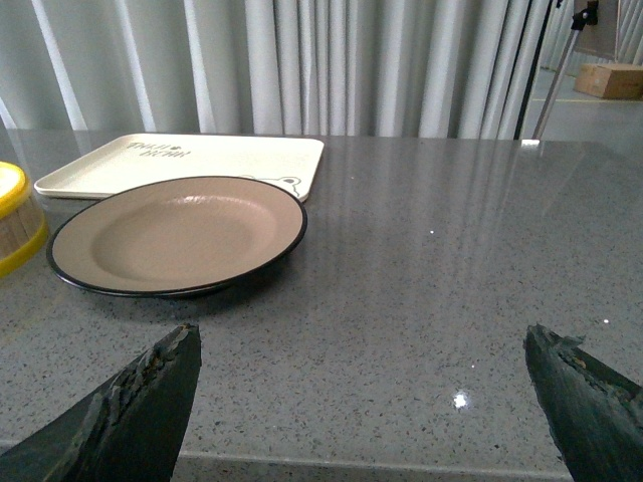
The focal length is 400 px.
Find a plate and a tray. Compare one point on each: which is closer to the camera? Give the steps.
Plate: pixel (184, 236), depth ≈ 40.6 cm
Tray: pixel (137, 160), depth ≈ 65.9 cm
Depths: 40.6 < 65.9
Answer: plate
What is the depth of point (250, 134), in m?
0.81
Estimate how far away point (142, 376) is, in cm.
7.7
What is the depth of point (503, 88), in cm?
73.9
